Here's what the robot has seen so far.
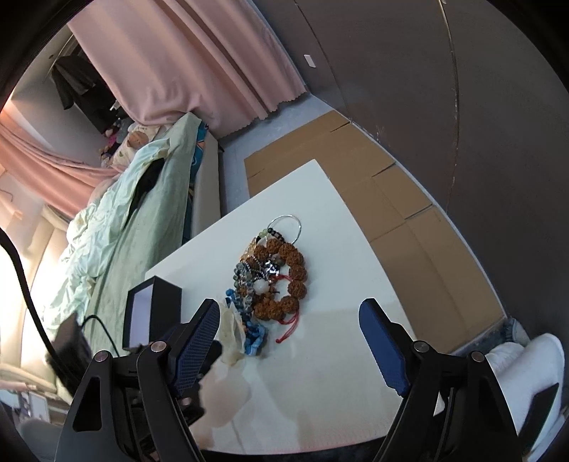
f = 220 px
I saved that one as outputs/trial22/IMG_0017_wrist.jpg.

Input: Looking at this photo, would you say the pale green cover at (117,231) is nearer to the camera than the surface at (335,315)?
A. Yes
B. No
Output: B
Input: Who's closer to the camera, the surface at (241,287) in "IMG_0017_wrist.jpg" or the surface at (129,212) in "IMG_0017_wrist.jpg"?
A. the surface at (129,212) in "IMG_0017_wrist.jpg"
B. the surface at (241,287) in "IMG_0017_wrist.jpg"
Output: B
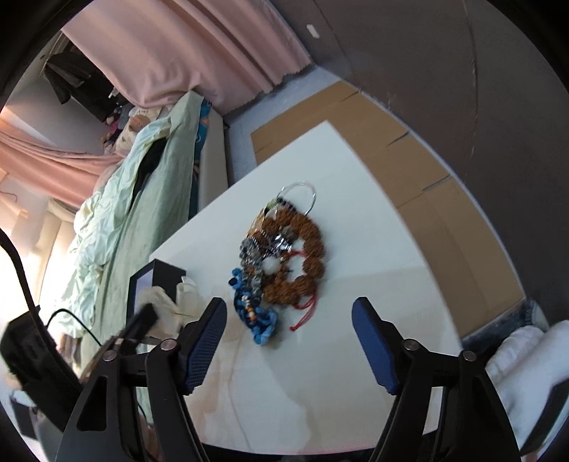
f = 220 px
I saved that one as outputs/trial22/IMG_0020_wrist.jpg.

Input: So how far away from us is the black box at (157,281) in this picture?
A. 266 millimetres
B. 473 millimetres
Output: A
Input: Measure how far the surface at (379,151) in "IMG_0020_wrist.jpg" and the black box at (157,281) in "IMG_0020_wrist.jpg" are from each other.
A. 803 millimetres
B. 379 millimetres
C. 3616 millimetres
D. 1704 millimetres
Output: A
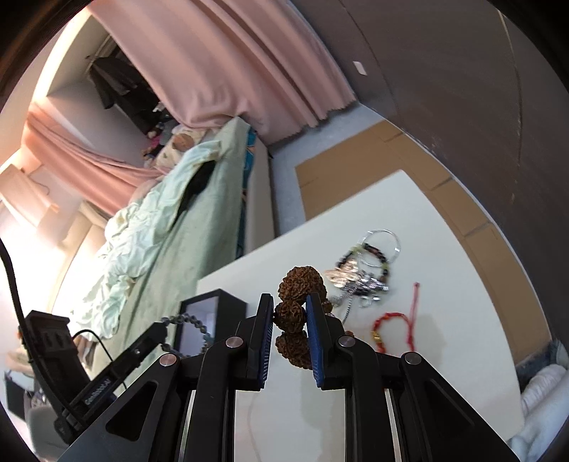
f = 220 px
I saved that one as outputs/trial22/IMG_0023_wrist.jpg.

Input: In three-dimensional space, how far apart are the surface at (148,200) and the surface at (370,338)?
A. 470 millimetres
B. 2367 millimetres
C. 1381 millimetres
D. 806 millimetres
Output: C
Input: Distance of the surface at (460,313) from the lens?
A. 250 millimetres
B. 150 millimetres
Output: B
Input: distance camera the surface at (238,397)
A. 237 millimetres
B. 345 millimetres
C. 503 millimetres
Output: A
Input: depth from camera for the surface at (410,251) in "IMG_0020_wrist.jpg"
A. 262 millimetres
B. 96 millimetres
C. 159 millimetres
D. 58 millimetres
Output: C
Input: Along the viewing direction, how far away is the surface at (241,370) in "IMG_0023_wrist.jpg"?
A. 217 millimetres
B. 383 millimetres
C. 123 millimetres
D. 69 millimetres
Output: D
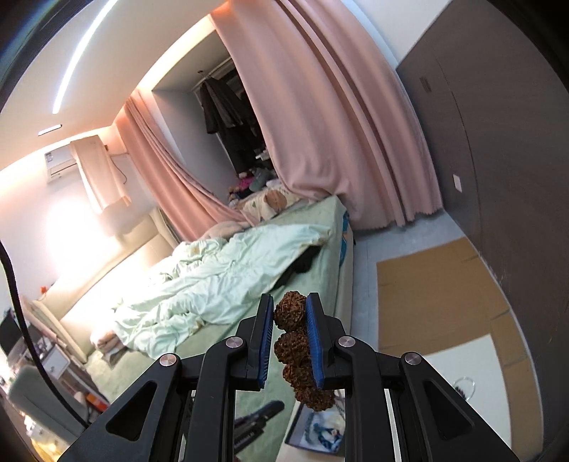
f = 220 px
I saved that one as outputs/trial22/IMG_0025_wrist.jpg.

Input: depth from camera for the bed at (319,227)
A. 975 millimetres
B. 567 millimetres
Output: A
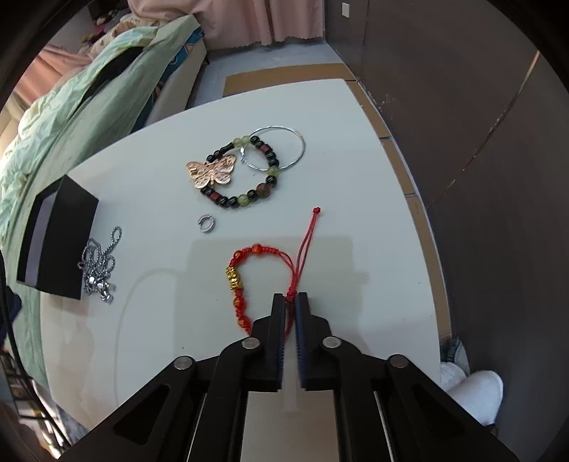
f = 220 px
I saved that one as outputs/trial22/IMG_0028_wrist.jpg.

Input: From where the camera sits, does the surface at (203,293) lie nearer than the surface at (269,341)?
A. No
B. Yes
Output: A
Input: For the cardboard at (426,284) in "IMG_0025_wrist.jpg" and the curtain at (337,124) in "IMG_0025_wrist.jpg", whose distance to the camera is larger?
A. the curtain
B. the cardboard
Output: A
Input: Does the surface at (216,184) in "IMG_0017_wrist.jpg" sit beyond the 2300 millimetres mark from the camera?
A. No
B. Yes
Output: A
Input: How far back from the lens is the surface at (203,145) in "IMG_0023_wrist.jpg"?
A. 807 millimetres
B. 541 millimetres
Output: A
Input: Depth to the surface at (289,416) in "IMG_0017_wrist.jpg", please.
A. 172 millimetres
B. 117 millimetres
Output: A
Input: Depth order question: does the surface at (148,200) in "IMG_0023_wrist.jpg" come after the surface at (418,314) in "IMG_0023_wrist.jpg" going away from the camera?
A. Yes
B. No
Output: A
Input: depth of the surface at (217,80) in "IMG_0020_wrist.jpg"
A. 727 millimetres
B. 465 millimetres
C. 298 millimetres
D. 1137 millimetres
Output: D
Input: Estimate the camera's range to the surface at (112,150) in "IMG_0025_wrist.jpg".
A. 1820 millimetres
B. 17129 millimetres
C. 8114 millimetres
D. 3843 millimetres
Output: A
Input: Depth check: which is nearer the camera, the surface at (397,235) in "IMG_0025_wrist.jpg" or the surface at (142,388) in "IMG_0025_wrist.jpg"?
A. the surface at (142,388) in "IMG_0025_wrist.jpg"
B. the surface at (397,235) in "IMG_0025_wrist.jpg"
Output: A
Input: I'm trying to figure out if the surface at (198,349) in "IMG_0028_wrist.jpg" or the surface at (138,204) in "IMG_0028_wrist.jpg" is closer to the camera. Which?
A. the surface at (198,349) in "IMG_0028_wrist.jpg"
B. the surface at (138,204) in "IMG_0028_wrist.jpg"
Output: A
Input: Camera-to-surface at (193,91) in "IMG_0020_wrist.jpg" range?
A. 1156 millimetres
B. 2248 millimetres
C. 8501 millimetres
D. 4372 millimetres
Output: A
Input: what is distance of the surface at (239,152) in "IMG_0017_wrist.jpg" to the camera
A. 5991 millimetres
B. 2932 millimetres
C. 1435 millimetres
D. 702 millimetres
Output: C
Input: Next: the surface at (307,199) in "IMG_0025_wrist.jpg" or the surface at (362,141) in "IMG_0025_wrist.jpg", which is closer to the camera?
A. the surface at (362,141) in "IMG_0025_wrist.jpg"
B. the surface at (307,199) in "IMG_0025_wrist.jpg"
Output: A
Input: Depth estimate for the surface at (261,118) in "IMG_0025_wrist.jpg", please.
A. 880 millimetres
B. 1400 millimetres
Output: B
